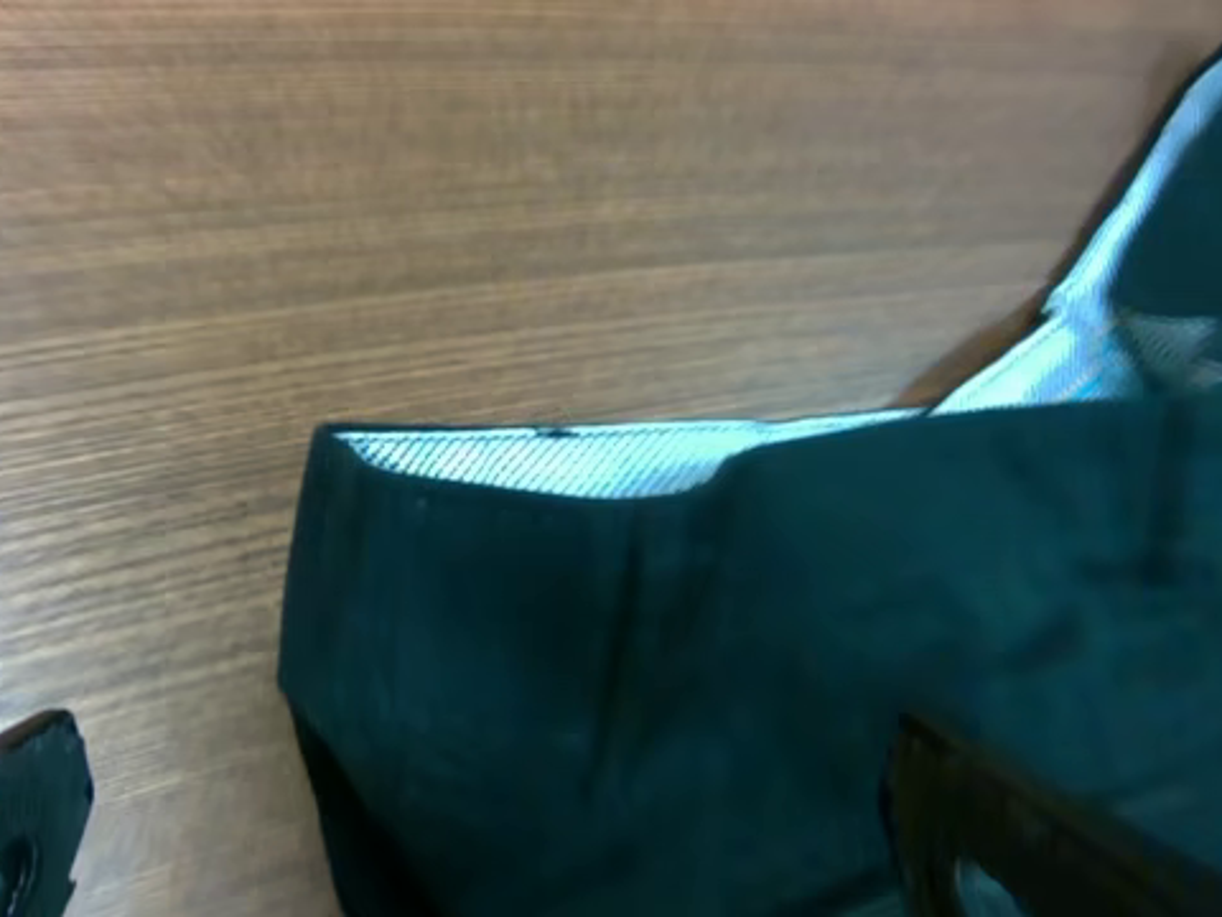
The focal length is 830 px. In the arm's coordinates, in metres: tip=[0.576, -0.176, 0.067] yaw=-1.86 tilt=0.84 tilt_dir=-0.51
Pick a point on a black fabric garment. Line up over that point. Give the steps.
Black fabric garment: pixel (602, 678)
Going straight down, the gripper lands at: (395, 758)
Gap right in the image ≈ 0.045 m
Gap up in the image ≈ 0.018 m
Image right, in the arm's axes = (cos(yaw), sin(yaw)) = (cos(-1.86), sin(-1.86)) = (-0.285, -0.958)
Image up, in the arm's axes = (-sin(yaw), cos(yaw)) = (0.958, -0.285)
Move = gap right * image right + gap up * image up = 0.045 * (-0.285, -0.958) + 0.018 * (0.958, -0.285) = (0.004, -0.048) m
Target = tip + move = (0.576, -0.176) + (0.004, -0.048) = (0.580, -0.224) m
Length of the move = sqrt(0.004^2 + (-0.048)^2) = 0.048 m
Already lined up (within 0.02 m)? 0.048 >= 0.02, so no
